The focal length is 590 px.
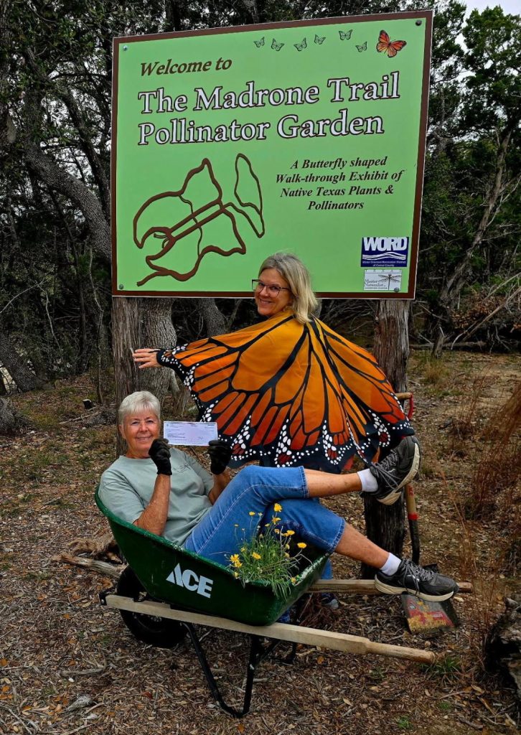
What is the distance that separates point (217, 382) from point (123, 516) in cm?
68

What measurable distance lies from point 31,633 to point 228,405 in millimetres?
1304

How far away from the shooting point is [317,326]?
8.41 feet

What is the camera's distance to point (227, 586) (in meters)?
1.90

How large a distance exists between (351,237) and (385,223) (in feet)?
0.53

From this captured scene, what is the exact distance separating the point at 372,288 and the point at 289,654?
5.18ft

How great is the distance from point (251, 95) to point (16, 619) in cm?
261

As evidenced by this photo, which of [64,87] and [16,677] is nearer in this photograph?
[16,677]

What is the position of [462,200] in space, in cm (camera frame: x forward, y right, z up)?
(882, 302, 250)

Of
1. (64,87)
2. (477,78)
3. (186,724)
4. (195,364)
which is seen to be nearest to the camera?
(186,724)

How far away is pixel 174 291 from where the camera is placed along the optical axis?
293cm

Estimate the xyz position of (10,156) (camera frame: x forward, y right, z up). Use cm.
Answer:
(621, -264, 222)

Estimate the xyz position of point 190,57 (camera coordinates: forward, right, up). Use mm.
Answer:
(2787, -331, 1465)

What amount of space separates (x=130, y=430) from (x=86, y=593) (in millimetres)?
1014

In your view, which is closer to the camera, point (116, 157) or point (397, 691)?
point (397, 691)

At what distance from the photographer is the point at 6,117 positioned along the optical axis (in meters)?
5.53

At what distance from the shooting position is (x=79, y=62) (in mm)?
5930

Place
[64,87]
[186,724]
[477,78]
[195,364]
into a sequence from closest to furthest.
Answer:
[186,724] → [195,364] → [64,87] → [477,78]

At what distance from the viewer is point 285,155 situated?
8.89 feet

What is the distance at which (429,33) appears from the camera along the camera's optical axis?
2516 mm

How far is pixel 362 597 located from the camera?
9.23 ft

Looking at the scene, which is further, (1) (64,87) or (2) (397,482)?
(1) (64,87)

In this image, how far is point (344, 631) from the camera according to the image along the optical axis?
2.56 meters
